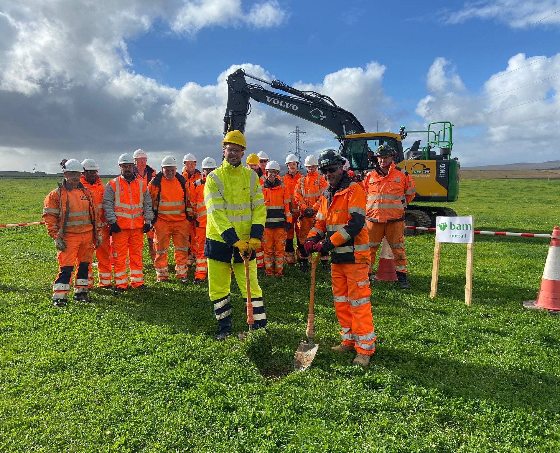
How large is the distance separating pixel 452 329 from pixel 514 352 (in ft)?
2.33

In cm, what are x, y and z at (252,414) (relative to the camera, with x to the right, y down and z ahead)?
(-23, 159, 284)

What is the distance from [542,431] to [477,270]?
5082 mm

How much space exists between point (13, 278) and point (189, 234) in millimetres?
3666

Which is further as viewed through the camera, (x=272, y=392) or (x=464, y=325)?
(x=464, y=325)

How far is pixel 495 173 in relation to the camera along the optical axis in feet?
196

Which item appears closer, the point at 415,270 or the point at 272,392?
the point at 272,392

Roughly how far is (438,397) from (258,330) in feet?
6.05

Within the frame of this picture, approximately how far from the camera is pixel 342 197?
370cm

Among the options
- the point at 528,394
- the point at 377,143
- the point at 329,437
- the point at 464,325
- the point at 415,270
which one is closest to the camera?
the point at 329,437

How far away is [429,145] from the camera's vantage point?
37.2 ft

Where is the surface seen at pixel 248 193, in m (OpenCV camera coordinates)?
(-0.40, -0.41, 4.21)

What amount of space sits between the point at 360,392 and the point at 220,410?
4.18 ft

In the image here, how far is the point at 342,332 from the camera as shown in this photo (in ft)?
13.1

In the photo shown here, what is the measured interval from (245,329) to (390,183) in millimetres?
3583

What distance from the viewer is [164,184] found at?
21.4 feet

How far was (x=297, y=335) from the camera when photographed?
4.32 m

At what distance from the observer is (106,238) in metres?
6.20

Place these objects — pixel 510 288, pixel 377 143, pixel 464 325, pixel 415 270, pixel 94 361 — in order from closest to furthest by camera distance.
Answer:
pixel 94 361 → pixel 464 325 → pixel 510 288 → pixel 415 270 → pixel 377 143

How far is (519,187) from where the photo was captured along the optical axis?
35844 millimetres

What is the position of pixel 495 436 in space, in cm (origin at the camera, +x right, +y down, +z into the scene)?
(167, 163, 260)

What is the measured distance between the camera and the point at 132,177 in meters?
6.07
